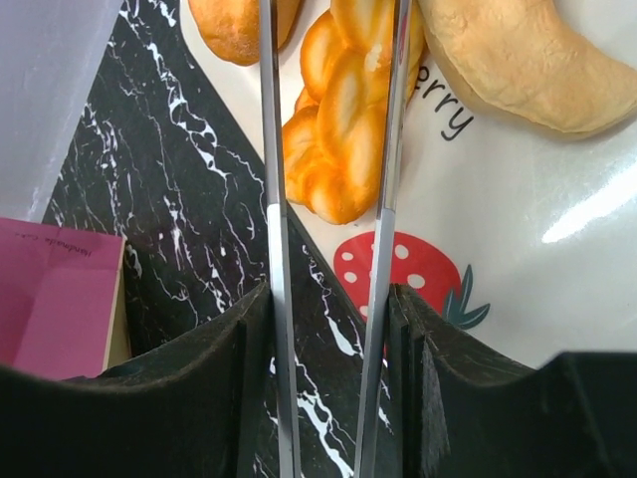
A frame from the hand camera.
the paper bag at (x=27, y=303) left or right of hand: left
the strawberry-print tray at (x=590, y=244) offset from gripper (L/R): right by 10.0 cm
fingertip-to-twisted bread at (x=331, y=134) distance: 9.0 cm
